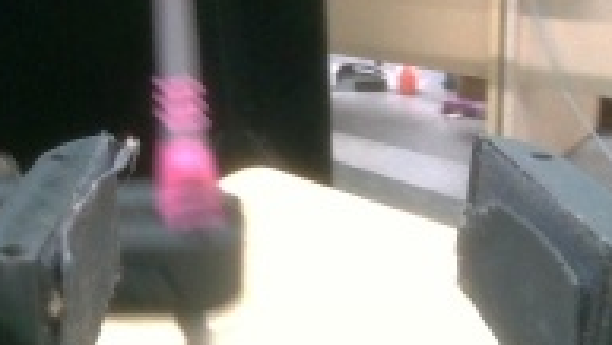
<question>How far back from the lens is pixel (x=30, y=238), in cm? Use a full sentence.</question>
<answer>The depth of pixel (x=30, y=238) is 7.1 cm.</answer>
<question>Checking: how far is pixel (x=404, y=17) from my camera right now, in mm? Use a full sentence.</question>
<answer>Pixel (x=404, y=17) is at a depth of 1838 mm.</answer>
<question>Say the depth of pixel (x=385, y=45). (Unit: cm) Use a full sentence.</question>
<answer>From the viewpoint of this photo, pixel (x=385, y=45) is 192.1 cm away.</answer>
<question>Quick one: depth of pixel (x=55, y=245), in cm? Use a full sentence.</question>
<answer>From where the picture was taken, pixel (x=55, y=245) is about 7.3 cm away.</answer>
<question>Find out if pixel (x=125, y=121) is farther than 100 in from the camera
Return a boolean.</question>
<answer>False</answer>
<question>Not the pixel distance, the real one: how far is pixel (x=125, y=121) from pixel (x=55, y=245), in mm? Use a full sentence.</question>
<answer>Measured point to point, pixel (x=125, y=121) and pixel (x=55, y=245) are 1458 mm apart.</answer>
